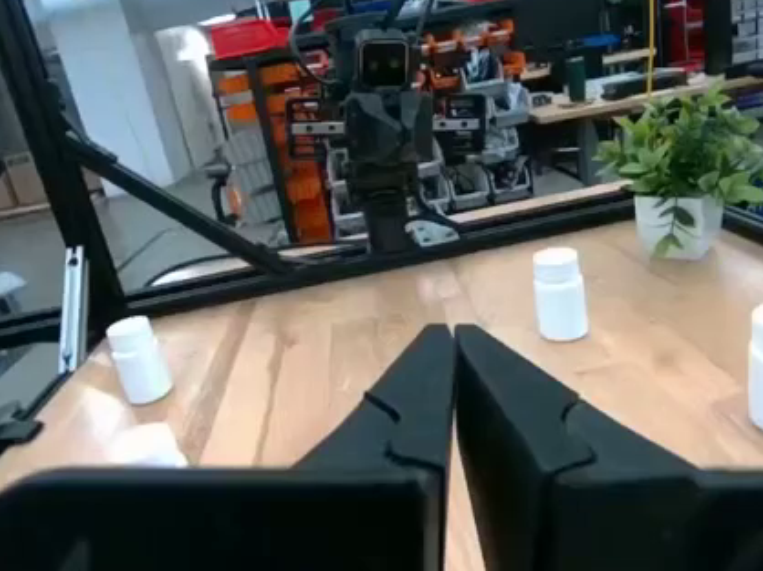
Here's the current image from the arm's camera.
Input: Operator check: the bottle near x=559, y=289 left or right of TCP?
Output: Right.
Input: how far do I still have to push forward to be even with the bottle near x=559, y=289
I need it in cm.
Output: 33.3 cm.
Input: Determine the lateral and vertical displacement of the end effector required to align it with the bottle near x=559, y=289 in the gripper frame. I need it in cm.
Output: Right: 12.4 cm, then down: 14.3 cm.
